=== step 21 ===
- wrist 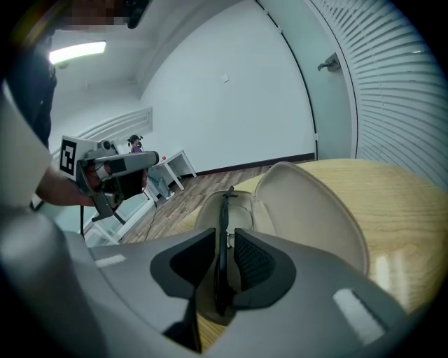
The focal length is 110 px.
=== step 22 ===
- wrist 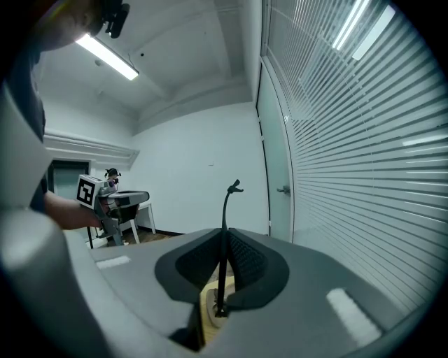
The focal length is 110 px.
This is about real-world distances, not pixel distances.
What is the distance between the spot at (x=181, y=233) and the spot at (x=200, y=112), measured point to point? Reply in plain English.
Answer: In the real scene, the spot at (x=181, y=233) and the spot at (x=200, y=112) are separated by 2.46 m, point to point.
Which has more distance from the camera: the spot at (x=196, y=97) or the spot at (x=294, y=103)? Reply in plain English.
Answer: Measured from the camera, the farther of the spot at (x=294, y=103) and the spot at (x=196, y=97) is the spot at (x=196, y=97).
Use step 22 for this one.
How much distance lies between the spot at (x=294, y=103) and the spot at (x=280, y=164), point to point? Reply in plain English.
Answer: The actual distance between the spot at (x=294, y=103) and the spot at (x=280, y=164) is close to 0.58 m.
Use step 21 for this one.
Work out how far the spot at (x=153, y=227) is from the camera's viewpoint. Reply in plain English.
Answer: The estimated depth of the spot at (x=153, y=227) from the camera is 1.55 m.
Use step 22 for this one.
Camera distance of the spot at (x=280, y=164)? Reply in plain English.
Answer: The spot at (x=280, y=164) lies at roughly 0.97 m from the camera.
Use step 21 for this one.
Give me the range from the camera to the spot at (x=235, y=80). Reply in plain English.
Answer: The camera is separated from the spot at (x=235, y=80) by 1.10 m.
